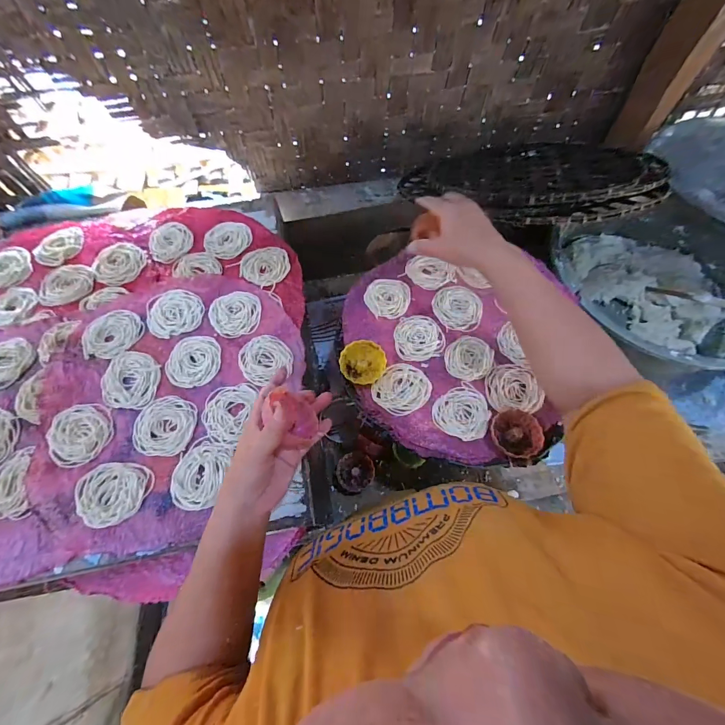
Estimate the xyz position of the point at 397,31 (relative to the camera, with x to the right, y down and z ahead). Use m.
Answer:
(0.056, -0.527, 0.557)

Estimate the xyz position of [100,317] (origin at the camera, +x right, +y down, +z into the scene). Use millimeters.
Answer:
(-367, -63, 490)

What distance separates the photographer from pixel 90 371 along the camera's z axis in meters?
0.458

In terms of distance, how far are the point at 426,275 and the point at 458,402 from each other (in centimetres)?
21.3

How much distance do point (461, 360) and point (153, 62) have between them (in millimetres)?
694

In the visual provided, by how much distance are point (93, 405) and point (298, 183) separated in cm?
62.3

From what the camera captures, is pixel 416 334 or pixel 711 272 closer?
pixel 416 334

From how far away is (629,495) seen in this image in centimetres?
25.0

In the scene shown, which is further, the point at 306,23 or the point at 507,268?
the point at 306,23

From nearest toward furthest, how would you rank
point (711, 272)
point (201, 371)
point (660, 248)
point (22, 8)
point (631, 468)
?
1. point (631, 468)
2. point (201, 371)
3. point (22, 8)
4. point (711, 272)
5. point (660, 248)

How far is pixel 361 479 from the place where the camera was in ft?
1.963

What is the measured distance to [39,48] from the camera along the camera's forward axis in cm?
55.2

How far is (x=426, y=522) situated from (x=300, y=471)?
0.161 meters

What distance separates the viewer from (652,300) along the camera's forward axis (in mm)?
751

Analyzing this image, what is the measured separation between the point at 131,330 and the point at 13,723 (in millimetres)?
887

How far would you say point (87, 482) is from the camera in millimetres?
403

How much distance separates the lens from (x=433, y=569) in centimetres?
27.1

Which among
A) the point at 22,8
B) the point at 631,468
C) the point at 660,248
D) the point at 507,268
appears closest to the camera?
the point at 631,468

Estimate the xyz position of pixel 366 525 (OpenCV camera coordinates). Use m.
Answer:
(0.004, 0.164, 0.352)

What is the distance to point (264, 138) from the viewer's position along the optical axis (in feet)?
2.319

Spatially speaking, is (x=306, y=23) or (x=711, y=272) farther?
(x=711, y=272)

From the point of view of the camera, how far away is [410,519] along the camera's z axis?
33.6 centimetres

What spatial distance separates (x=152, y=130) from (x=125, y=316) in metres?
0.426
